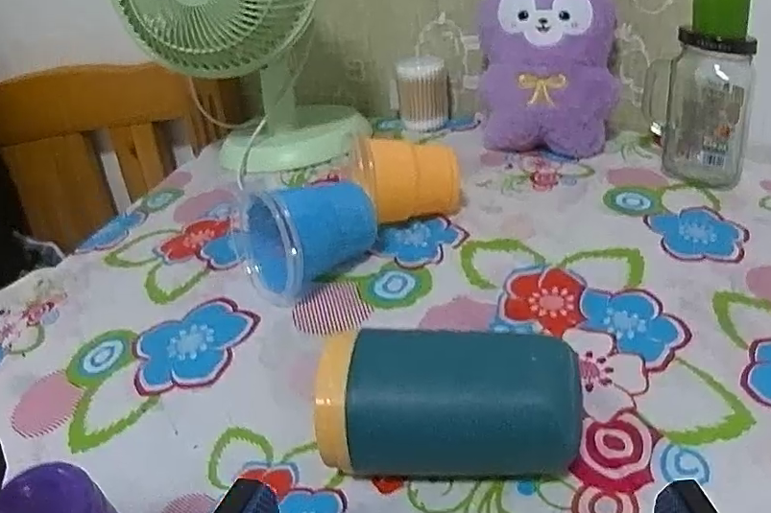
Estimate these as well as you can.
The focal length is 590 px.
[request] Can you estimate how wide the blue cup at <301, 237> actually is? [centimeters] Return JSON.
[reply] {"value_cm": 6.2}
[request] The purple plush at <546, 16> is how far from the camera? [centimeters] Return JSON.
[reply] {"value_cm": 50.2}
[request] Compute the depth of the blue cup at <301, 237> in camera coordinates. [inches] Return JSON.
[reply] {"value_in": 13.6}
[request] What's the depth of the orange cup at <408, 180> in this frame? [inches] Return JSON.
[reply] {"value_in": 16.4}
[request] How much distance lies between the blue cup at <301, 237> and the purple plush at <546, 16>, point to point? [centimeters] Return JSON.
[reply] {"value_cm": 33.9}
